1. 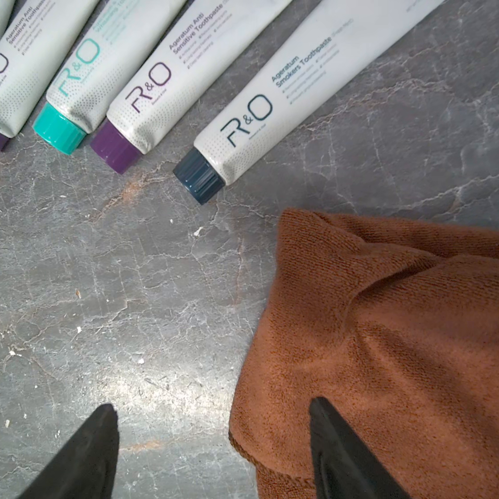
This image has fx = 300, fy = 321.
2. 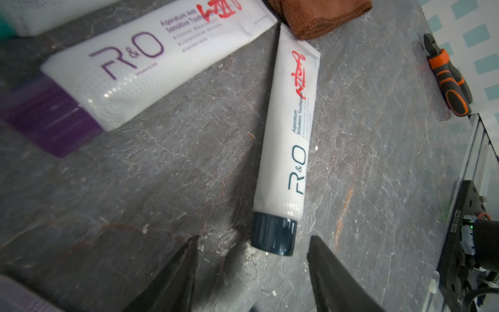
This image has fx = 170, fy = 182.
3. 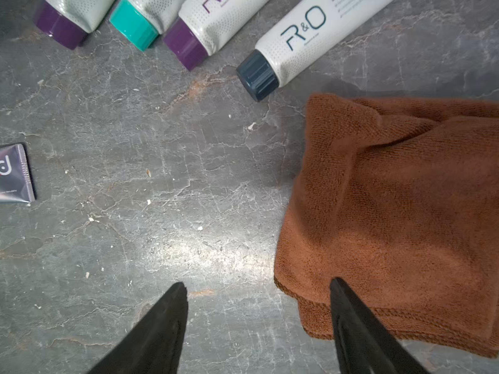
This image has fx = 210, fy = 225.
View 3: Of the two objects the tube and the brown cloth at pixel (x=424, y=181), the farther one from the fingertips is the tube.
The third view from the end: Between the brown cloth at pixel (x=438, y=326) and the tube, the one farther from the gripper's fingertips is the tube.
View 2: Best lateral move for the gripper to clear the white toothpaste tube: left.
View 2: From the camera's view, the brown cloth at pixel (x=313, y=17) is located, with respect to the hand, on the right.
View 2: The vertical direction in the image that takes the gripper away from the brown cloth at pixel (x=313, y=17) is down.
